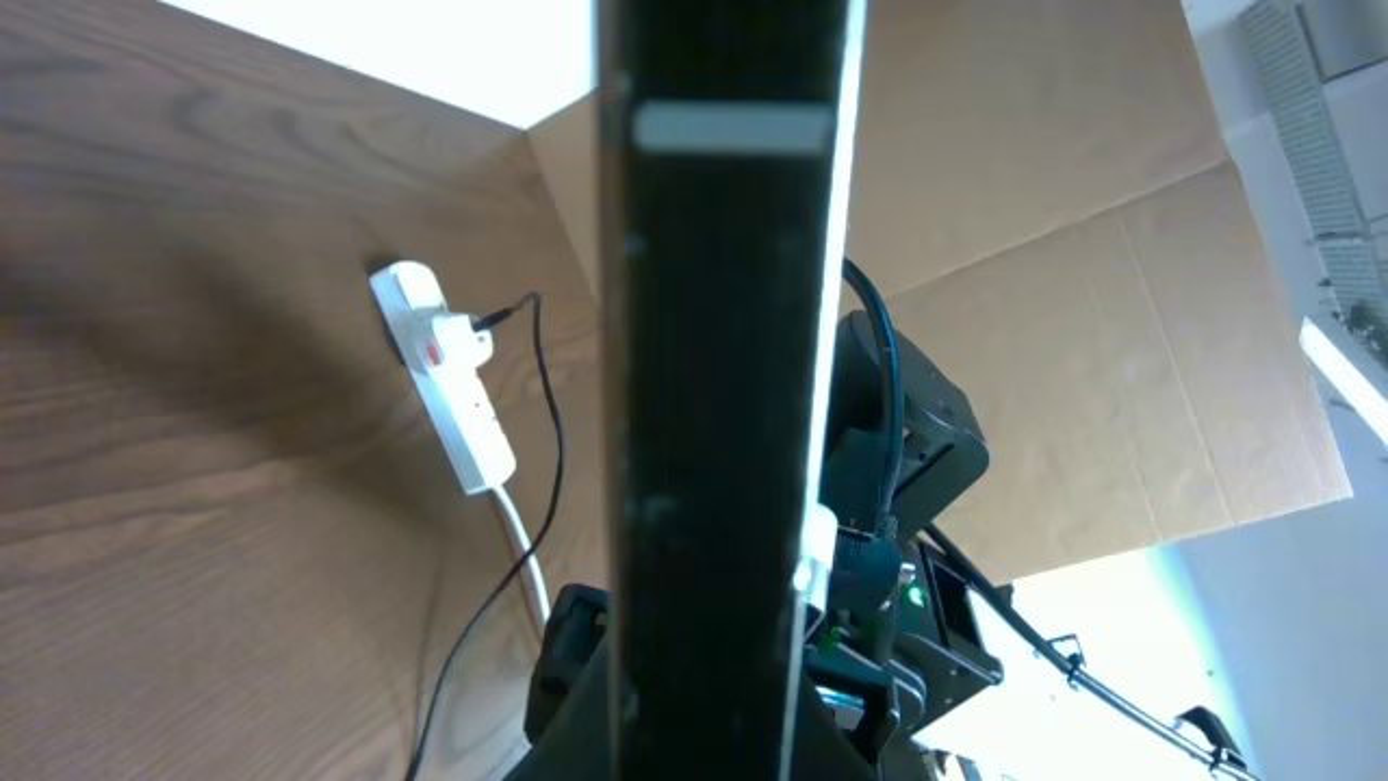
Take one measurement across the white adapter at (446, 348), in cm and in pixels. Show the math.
Real span ≈ 20.4 cm
Opposite edges: (405, 260), (506, 476)
Apparent span = √((506 − 405)² + (476 − 260)²) = 238 px
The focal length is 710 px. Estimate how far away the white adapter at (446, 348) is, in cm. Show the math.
Depth = focal length × real span / apparent span = 710 × 20.4 / 238 = 60.9 cm
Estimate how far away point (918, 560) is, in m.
0.29
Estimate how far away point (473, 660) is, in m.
0.54
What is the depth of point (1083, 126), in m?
0.78
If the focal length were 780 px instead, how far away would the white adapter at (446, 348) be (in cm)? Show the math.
Depth = focal length × real span / apparent span = 780 × 20.4 / 238 = 66.9 cm
